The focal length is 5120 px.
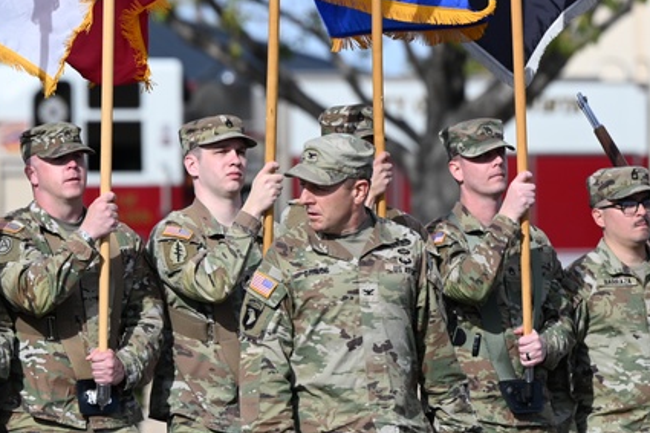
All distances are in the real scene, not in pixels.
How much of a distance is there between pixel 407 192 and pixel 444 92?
5948mm

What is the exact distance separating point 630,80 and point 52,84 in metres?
47.3

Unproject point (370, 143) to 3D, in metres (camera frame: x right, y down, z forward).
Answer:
(0.16, -0.26, 18.24)

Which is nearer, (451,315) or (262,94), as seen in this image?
(451,315)

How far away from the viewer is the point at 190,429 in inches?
718

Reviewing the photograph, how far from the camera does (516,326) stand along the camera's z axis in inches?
733

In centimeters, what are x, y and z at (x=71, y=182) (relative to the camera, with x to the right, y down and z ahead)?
(-93, -12, 1875)

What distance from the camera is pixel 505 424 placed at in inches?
719

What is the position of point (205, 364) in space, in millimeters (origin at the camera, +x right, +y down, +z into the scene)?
(-429, 533, 18402)

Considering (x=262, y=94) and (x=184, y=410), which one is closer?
(x=184, y=410)

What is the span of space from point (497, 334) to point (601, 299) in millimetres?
729

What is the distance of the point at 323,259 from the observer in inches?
655

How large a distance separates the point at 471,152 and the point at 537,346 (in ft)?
3.00

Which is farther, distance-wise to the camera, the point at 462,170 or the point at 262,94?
the point at 262,94

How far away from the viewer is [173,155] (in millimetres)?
60065

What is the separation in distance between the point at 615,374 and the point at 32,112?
41.2 m

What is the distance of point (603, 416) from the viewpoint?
1880cm

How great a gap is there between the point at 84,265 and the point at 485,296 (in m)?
1.54

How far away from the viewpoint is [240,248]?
18.2 metres

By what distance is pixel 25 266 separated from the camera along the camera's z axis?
60.0 feet

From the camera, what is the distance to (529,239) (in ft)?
60.2
